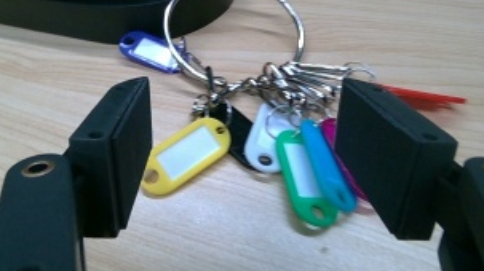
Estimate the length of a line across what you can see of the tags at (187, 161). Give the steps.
True size ~ 2.3 cm
Edges: (169, 136), (197, 175)
Size in the image = sqrt((197 - 169)**2 + (175 - 136)**2) = 48 px
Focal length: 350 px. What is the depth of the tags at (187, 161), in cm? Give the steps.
Depth = focal length * true size / size in the image = 350 * 2.3 / 48 = 16.8 cm
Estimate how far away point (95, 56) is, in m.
0.232
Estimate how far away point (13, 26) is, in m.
0.260
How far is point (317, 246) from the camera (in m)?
0.136
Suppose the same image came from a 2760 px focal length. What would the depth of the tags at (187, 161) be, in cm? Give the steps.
Depth = focal length * true size / size in the image = 2760 * 2.3 / 48 = 132.2 cm
